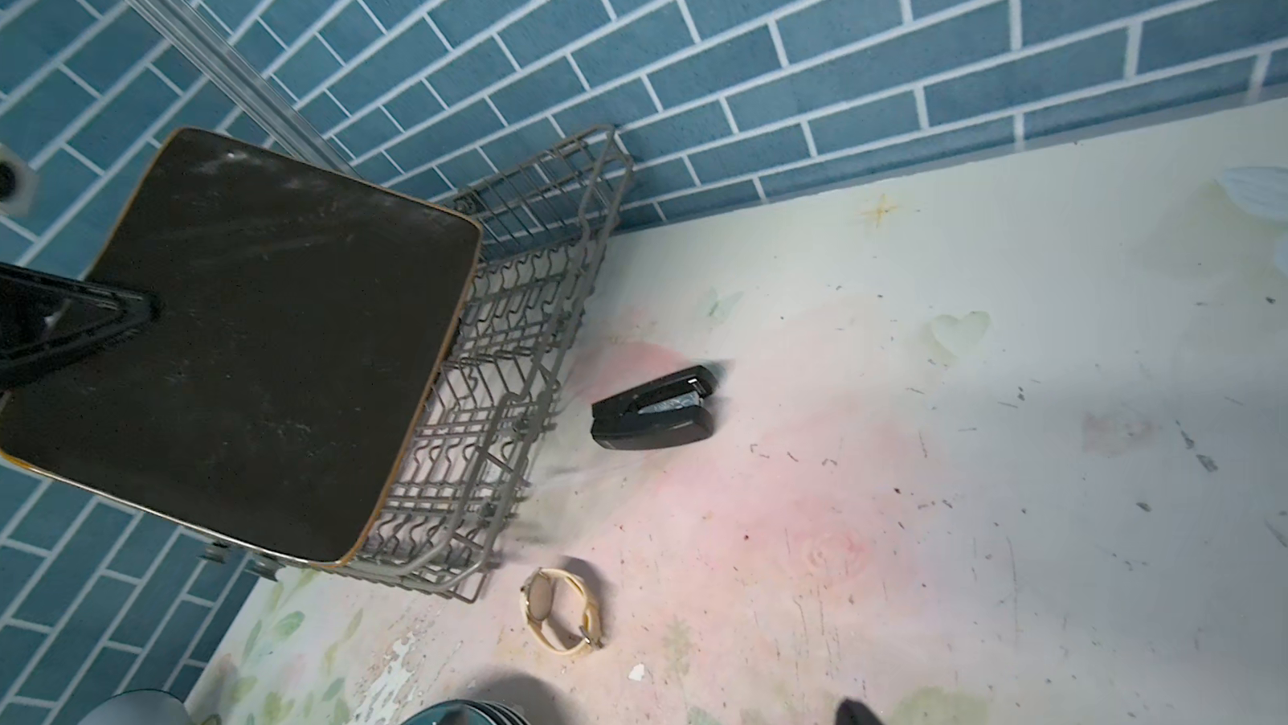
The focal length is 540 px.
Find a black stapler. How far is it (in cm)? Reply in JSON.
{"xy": [656, 415], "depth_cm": 41.2}
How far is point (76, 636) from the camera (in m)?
0.576
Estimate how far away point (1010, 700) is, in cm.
24.4
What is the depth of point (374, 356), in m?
0.328
